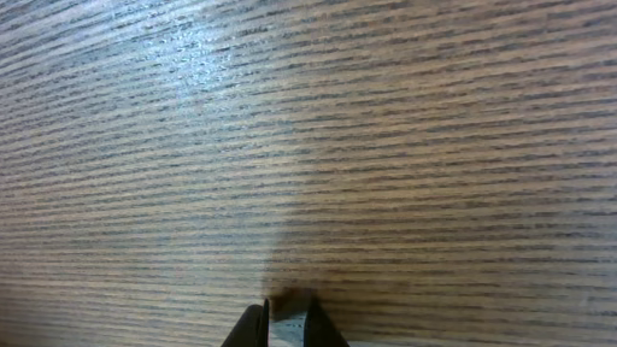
How far does the surface at (392, 156) lie from the point of view of this shot?
A) 76 mm
B) 47 mm
C) 205 mm
D) 125 mm
Answer:
A) 76 mm
How far does the surface at (5, 237) lie from the point of view of this shot?
A) 259 mm
B) 54 mm
C) 119 mm
Answer:
C) 119 mm
How far does the surface at (278, 321) lie from the point of view of this shot?
A) 100 mm
B) 52 mm
Answer:
A) 100 mm
